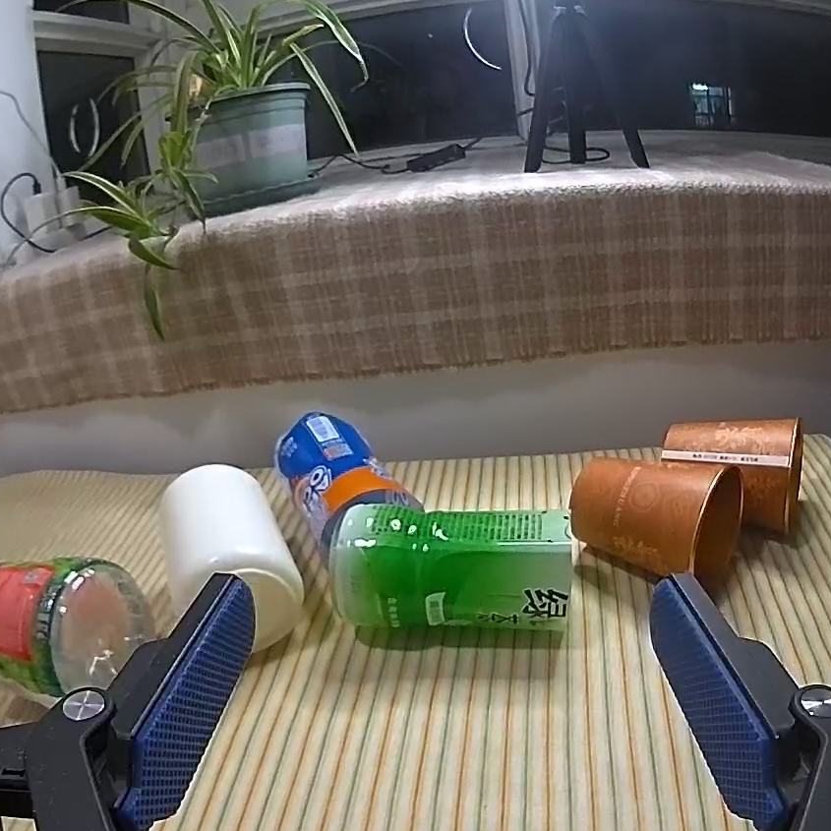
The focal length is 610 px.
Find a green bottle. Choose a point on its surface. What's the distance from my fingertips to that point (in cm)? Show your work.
Where the fingertips would meet: at (457, 585), depth ≈ 12.9 cm
Green bottle: at (500, 569), depth ≈ 27.1 cm
Forward = object depth − fingertip depth = 27.1 − 12.9 = 14.2 cm
Right of the fingertips ≈ 2.1 cm
Down from the fingertips ≈ 3.3 cm
Total distance = √(forward² + right² + down²) = √(14.2² + 2.1² + 3.3²) = 14.7 cm
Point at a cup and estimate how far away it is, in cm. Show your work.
Location: (658, 516)
Opposite edges: (640, 566), (669, 465)
Apparent size = √((669 − 640)² + (566 − 465)²) = 105 px
Actual size ≈ 5.4 cm
Distance from the camera = focal length × actual size ÷ apparent size = 610 × 5.4 ÷ 105 = 31.4 cm
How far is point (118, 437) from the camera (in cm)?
50.9
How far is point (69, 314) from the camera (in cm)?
45.2
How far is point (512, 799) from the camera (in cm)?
21.1
